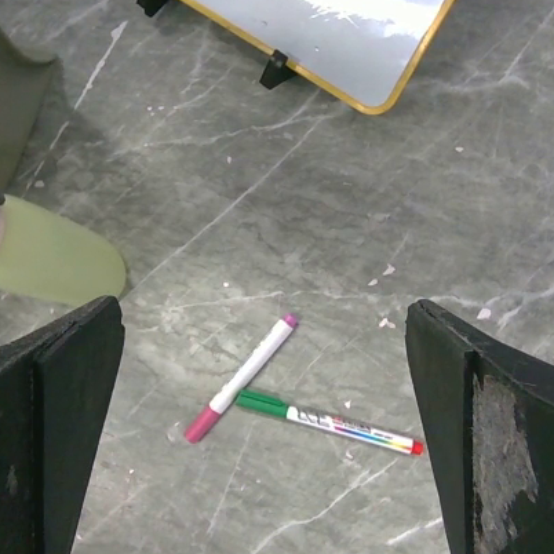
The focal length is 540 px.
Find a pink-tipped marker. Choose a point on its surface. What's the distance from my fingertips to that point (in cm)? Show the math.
Where the fingertips would meet: at (273, 304), depth ≈ 14.9 cm
Pink-tipped marker: at (288, 323), depth ≈ 41.9 cm
Forward = object depth - fingertip depth = 41.9 - 14.9 = 27.0 cm
Right of the fingertips ≈ 0.6 cm
Down from the fingertips ≈ 4.5 cm
Straight-line distance = √(forward² + right² + down²) = √(27.0² + 0.6² + 4.5²) = 27.4 cm
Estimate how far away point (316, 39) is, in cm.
43.6
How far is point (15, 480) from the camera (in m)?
0.08
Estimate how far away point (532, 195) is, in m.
0.42
